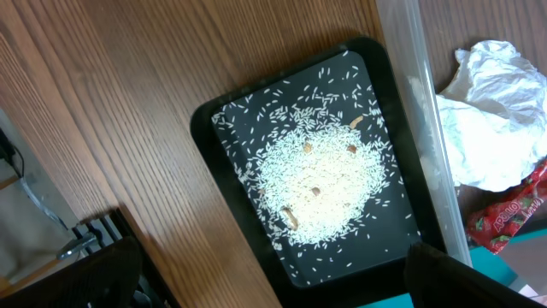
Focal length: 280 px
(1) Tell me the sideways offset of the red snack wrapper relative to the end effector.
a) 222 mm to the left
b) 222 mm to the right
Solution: b
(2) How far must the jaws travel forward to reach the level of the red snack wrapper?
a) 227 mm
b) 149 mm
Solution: b
